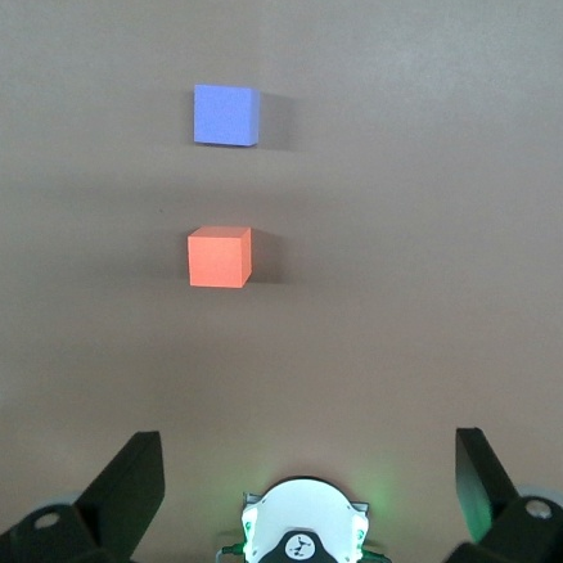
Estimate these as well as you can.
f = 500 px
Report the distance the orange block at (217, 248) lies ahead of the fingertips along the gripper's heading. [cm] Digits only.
41.3

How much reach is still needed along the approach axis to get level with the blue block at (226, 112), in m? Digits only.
0.386

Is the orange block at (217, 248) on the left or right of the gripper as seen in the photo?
left

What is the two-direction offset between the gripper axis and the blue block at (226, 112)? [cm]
left by 10.8, up by 16.9

